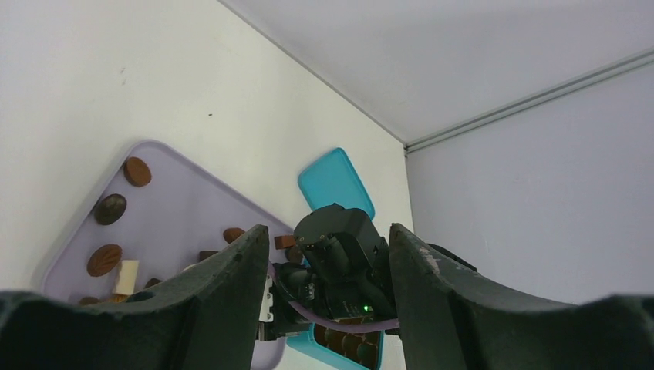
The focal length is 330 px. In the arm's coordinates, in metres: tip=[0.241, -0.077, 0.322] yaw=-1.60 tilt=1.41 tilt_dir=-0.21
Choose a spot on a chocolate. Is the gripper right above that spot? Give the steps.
Chocolate: at (109, 208)
Where the gripper would land: (100, 294)
Error right in the image ≈ -0.018 m, ignoring height (the point only appears right of the landing spot because of the viewpoint)
Error up in the image ≈ 0.084 m
Image right, in the arm's axes = (cos(yaw), sin(yaw)) = (cos(-1.60), sin(-1.60)) = (-0.029, -1.000)
Image up, in the arm's axes = (-sin(yaw), cos(yaw)) = (1.000, -0.029)
Move = error right × image right + error up × image up = -0.018 × (-0.029, -1.000) + 0.084 × (1.000, -0.029) = (0.085, 0.016) m
Goal = tip + move = (0.241, -0.077) + (0.085, 0.016) = (0.326, -0.061) m
Length of the move = √(0.085² + 0.016²) = 0.086 m
Lined up (within 0.02 m)? 0.086 ≥ 0.02, so no
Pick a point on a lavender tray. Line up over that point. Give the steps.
Lavender tray: at (184, 207)
Where the gripper would land: (100, 294)
Error right in the image ≈ 0.068 m
Error up in the image ≈ 0.117 m
Image right, in the arm's axes = (cos(yaw), sin(yaw)) = (cos(-1.60), sin(-1.60)) = (-0.029, -1.000)
Image up, in the arm's axes = (-sin(yaw), cos(yaw)) = (1.000, -0.029)
Move = error right × image right + error up × image up = 0.068 × (-0.029, -1.000) + 0.117 × (1.000, -0.029) = (0.115, -0.071) m
Goal = tip + move = (0.241, -0.077) + (0.115, -0.071) = (0.356, -0.148) m
Length of the move = √(0.115² + (-0.071)²) = 0.135 m
Lined up already (within 0.02 m)? 0.135 ≥ 0.02, so no
